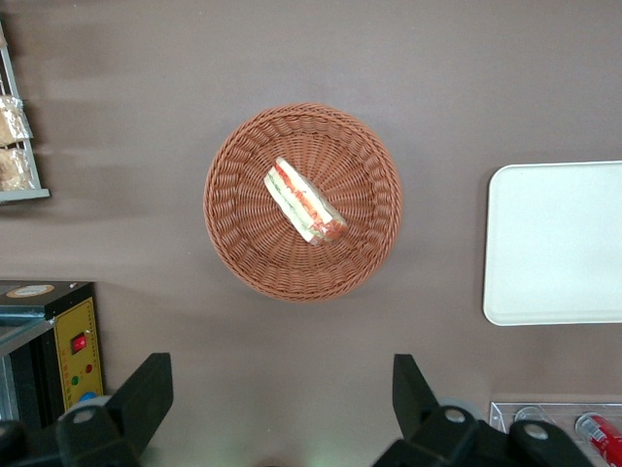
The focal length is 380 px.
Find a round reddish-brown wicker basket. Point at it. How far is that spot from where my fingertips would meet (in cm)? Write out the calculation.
Where the fingertips would meet: pixel (285, 359), depth ~ 16.3 cm
Round reddish-brown wicker basket: pixel (233, 243), depth ~ 59.5 cm
Forward = object depth - fingertip depth = 59.5 - 16.3 = 43.2 cm
Right of the fingertips ~ -11.4 cm
Down from the fingertips ~ -4.4 cm
Straight-line distance = sqrt(forward**2 + right**2 + down**2) = sqrt(43.2**2 + (-11.4)**2 + (-4.4)**2) = 44.9 cm
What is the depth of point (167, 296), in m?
0.649
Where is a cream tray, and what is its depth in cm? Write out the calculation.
Location: (554, 243)
Edge pixels: (552, 163), (552, 324)
Apparent size = 324 - 163 = 161 px
Real size ~ 26.7 cm
Distance = focal length * real size / apparent size = 380 * 26.7 / 161 = 63.0 cm
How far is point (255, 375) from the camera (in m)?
0.672
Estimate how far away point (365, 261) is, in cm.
58.3
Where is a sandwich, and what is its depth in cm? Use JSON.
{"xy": [303, 202], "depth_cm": 50.7}
